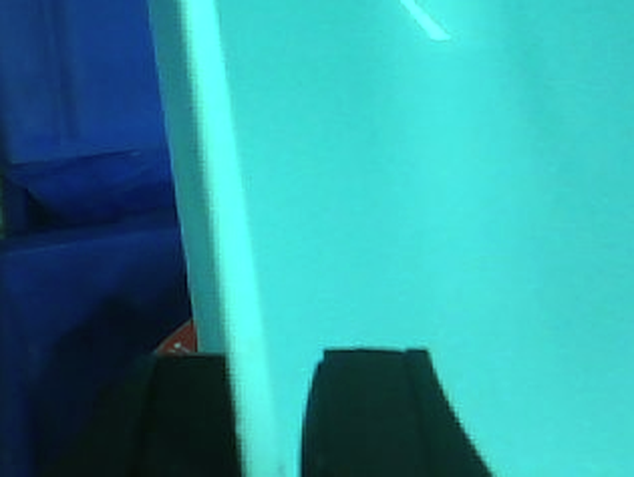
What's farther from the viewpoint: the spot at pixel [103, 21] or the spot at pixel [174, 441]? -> the spot at pixel [103, 21]
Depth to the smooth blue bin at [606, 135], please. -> 0.234 m
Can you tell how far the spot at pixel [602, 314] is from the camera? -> 0.222 m
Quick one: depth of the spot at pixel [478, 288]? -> 0.218 m
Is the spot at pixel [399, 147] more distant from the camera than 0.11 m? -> yes
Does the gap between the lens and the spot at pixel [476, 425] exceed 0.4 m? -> no
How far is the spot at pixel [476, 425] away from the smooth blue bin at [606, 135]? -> 0.074 m
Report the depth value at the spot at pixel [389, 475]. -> 0.089 m
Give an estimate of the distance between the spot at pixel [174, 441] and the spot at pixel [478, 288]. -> 0.130 m
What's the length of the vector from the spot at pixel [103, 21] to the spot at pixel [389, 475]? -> 0.302 m
